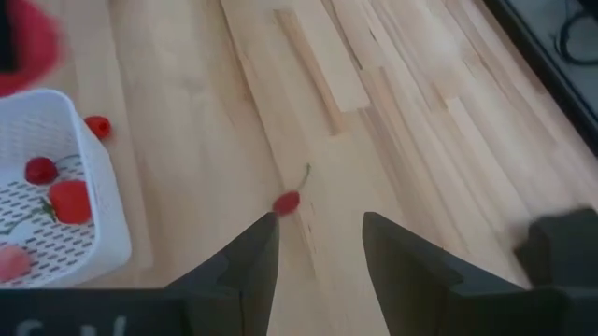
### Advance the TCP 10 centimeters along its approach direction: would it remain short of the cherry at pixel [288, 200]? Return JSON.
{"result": true}

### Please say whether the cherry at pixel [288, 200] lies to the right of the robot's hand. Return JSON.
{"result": false}

